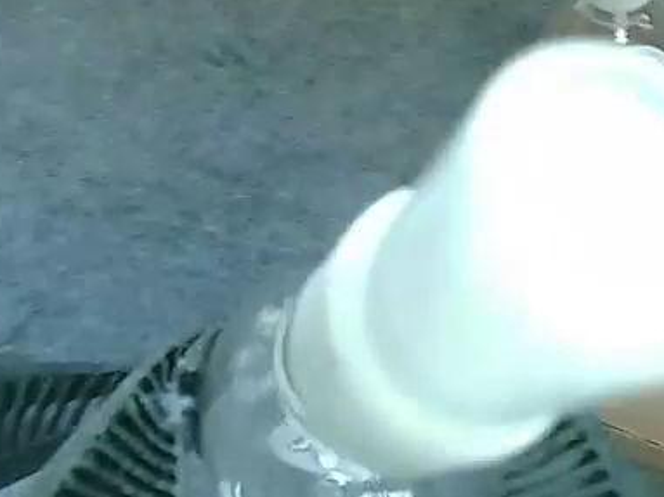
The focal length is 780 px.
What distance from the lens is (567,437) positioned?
0.320ft

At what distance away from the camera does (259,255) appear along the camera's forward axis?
336 mm

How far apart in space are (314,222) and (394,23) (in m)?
0.117

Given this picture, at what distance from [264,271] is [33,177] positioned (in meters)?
0.125

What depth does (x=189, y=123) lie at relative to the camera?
0.374 metres

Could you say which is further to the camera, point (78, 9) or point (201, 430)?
point (78, 9)

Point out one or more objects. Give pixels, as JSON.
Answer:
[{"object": "clear bottle", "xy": [328, 482]}]

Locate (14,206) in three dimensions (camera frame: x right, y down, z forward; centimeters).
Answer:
(-14.5, -1.9, 36.8)

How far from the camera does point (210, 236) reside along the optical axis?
1.129ft

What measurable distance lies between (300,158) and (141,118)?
84mm

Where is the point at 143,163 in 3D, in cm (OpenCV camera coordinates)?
(-8.7, -4.0, 36.8)

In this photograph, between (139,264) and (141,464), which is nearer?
(141,464)

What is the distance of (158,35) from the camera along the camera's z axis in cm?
40.3

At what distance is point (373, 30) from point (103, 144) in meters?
0.142

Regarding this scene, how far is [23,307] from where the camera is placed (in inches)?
13.52

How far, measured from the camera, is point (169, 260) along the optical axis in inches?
13.46

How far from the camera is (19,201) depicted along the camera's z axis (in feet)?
1.210
